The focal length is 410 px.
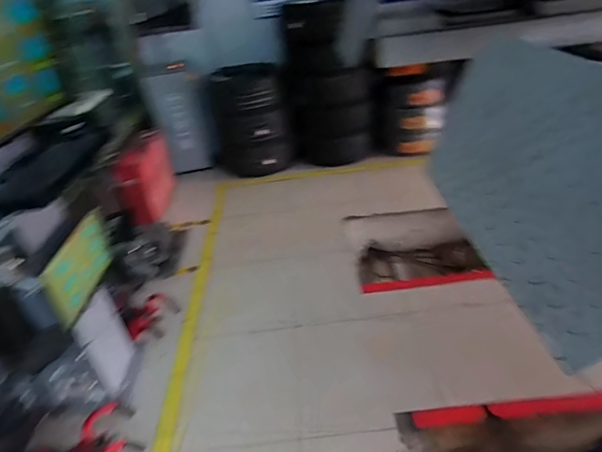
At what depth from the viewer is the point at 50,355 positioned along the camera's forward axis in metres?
1.532

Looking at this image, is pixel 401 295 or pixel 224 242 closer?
pixel 401 295

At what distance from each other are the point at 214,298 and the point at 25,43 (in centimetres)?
147.2

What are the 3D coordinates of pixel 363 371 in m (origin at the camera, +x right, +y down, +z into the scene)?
(0.327, 0.757, 2.152)

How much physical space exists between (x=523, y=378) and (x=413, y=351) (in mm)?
496

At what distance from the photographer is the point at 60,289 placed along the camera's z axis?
4.655ft

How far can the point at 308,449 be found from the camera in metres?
1.458

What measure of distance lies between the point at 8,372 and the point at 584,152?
5.816ft

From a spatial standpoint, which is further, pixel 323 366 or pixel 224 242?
pixel 224 242

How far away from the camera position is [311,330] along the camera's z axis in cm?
224.0

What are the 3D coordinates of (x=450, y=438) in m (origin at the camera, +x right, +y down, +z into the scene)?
(0.591, 0.841, 1.634)

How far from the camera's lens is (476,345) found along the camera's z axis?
1.903m

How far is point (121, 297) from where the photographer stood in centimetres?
218.6

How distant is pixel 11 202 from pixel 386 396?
1.837 meters

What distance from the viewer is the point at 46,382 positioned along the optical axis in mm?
1344

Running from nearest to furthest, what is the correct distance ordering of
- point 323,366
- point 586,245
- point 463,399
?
point 586,245 < point 463,399 < point 323,366

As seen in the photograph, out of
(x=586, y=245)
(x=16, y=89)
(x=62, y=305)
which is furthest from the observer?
(x=62, y=305)

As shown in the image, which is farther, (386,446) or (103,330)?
(103,330)

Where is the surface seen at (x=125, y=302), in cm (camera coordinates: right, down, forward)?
(-92.8, 40.8, 218.8)

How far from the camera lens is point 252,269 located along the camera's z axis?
2378 millimetres

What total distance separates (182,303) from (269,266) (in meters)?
0.520

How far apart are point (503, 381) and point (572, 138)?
161.3 cm

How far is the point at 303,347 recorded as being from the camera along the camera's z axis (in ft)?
7.338
